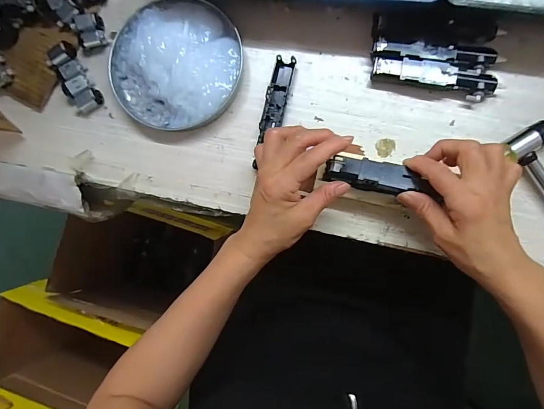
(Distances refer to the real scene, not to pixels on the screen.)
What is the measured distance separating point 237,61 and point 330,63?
10.0 cm

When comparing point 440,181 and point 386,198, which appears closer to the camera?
point 440,181

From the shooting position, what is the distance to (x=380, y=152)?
13.94 inches

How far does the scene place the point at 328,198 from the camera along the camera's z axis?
0.304 meters

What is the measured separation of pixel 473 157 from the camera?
0.901ft

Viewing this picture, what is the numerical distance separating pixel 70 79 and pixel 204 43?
0.155m

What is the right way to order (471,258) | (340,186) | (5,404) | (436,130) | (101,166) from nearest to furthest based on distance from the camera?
(471,258) → (340,186) → (436,130) → (101,166) → (5,404)

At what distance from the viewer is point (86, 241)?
771mm

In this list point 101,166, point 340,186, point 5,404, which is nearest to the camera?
point 340,186

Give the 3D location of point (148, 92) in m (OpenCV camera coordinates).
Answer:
(-0.138, -0.125, 0.393)

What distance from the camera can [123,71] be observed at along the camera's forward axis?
396 mm

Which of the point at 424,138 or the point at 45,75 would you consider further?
the point at 45,75

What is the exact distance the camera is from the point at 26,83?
40.9 cm

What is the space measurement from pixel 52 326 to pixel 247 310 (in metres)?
0.667

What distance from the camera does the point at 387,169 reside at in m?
0.310

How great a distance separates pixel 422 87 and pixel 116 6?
366 mm

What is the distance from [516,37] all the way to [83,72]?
0.466m

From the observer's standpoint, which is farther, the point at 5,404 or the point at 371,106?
the point at 5,404

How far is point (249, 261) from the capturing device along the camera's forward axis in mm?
300

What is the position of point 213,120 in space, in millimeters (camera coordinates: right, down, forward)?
(-63, -92, 381)

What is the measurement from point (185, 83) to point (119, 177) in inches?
5.00

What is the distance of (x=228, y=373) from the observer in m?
0.337

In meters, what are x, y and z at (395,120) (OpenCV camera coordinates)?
(0.129, -0.087, 0.355)
